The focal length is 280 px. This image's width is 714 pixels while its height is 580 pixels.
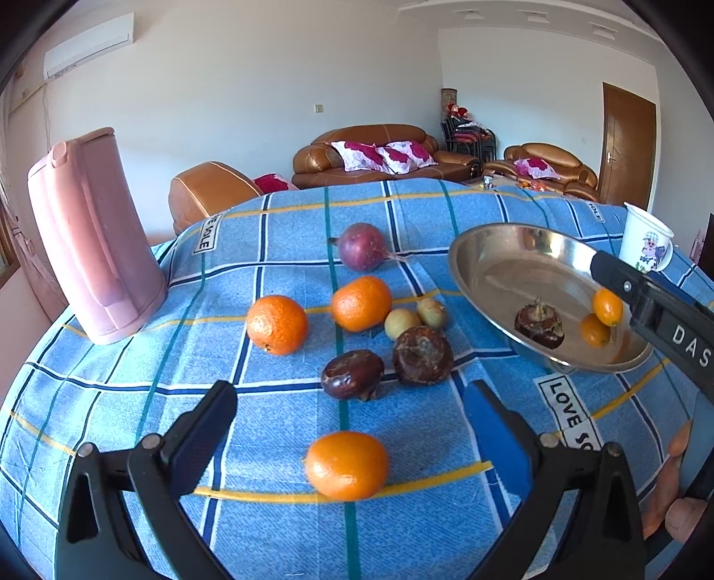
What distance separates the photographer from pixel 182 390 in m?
0.177

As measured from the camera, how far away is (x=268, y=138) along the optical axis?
6.843 ft

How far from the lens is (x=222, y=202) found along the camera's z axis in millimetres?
1010

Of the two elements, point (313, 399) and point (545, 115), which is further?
point (545, 115)

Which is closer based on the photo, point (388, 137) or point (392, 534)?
point (392, 534)

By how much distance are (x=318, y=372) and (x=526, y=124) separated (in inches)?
172.78

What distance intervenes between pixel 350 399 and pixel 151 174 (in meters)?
2.348

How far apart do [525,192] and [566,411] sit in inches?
13.77

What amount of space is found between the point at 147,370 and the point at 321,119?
2889 mm

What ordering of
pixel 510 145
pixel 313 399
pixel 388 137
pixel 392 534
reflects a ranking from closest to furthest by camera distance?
pixel 392 534 → pixel 313 399 → pixel 388 137 → pixel 510 145

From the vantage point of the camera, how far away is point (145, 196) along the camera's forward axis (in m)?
1.588

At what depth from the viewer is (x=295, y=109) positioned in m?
2.091

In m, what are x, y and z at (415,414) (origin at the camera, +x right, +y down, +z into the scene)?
(0.041, 0.068, 0.157)

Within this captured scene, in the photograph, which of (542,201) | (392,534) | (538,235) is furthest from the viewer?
(542,201)

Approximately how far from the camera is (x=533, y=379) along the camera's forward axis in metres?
0.160

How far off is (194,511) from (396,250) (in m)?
0.310

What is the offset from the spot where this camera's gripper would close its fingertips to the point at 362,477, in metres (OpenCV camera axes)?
(0.006, 0.042, -0.026)

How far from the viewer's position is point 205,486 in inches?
4.73

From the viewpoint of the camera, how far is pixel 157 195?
165.8 centimetres

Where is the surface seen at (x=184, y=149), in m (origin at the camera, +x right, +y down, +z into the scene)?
(-1.321, -1.250, 1.639)

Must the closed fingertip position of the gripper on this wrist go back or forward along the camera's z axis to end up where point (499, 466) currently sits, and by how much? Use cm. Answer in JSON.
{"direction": "back", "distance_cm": 6.5}

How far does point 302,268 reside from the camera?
292mm

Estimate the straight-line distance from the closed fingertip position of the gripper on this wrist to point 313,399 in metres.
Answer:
0.054

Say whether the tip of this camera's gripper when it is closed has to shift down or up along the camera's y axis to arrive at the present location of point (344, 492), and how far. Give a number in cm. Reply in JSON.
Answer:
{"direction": "down", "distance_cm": 5.0}

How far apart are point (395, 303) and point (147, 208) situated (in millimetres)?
2296

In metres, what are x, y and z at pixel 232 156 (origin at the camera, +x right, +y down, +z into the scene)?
(-1.005, -1.281, 1.947)

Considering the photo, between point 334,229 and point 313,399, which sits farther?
point 334,229
